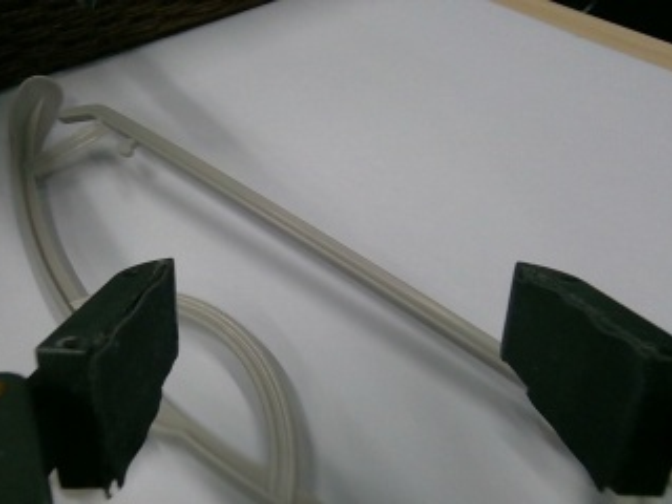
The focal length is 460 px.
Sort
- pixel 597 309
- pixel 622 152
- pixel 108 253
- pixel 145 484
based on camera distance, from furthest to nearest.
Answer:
pixel 622 152 > pixel 108 253 > pixel 145 484 > pixel 597 309

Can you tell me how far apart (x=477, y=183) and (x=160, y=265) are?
0.693 ft

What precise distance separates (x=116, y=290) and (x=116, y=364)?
0.018 metres

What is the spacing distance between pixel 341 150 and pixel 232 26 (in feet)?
0.594

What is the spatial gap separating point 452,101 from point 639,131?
0.377ft

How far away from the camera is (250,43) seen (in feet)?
1.160

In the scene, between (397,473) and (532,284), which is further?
(397,473)

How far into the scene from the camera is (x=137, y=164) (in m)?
0.259

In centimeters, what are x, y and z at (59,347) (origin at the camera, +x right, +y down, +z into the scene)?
(-4.0, 1.4, 6.2)

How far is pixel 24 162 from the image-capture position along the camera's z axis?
0.255m

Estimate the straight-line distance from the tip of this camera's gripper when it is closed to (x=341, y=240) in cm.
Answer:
11.8

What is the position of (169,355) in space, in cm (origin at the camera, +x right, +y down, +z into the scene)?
(-3.3, 2.1, 8.9)

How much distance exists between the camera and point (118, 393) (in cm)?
6.9

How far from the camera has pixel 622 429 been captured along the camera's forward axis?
7.3 centimetres

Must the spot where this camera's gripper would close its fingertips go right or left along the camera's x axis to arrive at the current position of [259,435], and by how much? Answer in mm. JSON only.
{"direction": "left", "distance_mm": 27}

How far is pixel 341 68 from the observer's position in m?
0.336

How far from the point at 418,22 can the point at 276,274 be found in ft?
0.929

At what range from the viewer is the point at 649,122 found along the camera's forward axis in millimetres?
308

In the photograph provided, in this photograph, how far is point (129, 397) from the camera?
0.072 metres

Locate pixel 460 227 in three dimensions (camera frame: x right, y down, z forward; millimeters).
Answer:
(63, -12, 240)

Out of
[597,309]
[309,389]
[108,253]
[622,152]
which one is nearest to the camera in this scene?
[597,309]

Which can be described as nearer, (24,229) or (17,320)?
(17,320)

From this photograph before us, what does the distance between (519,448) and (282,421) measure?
8.7 centimetres

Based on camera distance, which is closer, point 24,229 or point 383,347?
point 383,347

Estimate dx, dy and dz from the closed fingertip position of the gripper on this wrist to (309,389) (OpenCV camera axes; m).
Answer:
(-0.009, 0.048, 0.067)

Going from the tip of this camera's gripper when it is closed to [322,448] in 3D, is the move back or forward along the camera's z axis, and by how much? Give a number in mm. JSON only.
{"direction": "forward", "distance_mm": 53}

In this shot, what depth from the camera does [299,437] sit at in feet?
0.551
